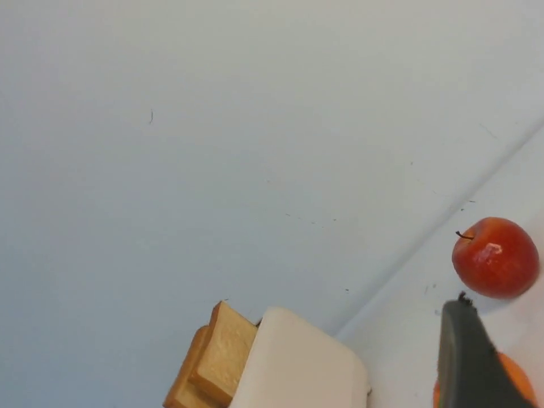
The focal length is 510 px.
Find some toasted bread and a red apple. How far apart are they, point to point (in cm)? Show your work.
Toasted bread: at (224, 354), depth ~ 54.5 cm
Red apple: at (494, 257), depth ~ 50.1 cm
Offset across the image ~ 29.1 cm
Depth offset = 54.5 - 50.1 = 4.4 cm
Total distance = sqrt(offset across the image**2 + depth offset**2) = sqrt(29.1**2 + 4.4**2) = 29.4 cm
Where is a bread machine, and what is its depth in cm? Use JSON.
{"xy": [298, 362], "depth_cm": 58.4}
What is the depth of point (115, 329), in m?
0.915
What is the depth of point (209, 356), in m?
0.530
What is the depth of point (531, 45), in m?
0.719
